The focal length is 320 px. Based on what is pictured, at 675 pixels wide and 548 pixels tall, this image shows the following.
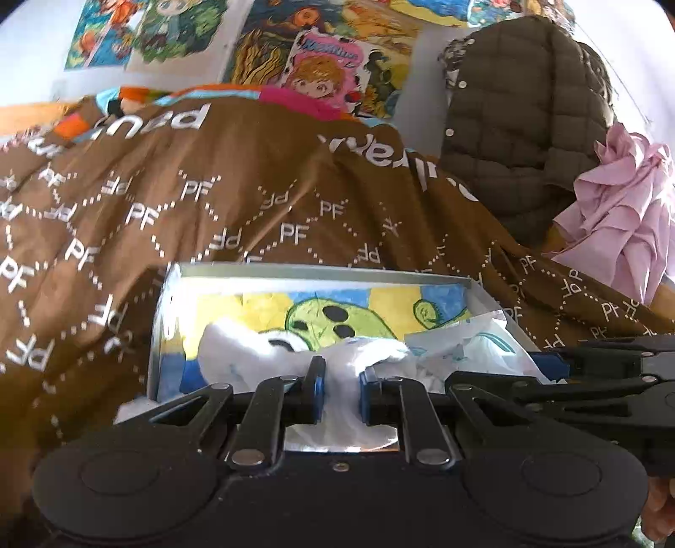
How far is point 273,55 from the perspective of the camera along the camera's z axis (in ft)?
2.20

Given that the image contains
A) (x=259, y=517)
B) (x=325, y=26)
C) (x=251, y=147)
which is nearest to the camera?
(x=259, y=517)

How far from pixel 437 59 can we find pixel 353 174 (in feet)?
2.44

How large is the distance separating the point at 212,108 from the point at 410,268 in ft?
1.23

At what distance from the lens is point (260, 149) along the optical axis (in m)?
0.38

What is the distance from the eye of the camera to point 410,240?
410 millimetres

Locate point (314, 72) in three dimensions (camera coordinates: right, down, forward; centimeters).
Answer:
(-7.7, -61.0, 72.5)

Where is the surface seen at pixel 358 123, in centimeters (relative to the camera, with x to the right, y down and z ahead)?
(2.8, -28.8, 48.8)

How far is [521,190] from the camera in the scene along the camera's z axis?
1.801 feet

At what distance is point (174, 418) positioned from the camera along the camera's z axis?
74mm

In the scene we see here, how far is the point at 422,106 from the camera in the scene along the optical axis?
863mm

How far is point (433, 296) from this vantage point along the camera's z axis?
35.9 centimetres

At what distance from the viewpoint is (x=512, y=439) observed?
61mm

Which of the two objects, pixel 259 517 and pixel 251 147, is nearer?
pixel 259 517

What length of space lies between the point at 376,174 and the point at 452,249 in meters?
0.15

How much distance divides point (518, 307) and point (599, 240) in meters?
0.20

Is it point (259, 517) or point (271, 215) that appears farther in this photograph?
point (271, 215)

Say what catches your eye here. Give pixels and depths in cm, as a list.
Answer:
- painted box (320, 276): 30.7 cm
- postered wall (236, 38): 61.7 cm
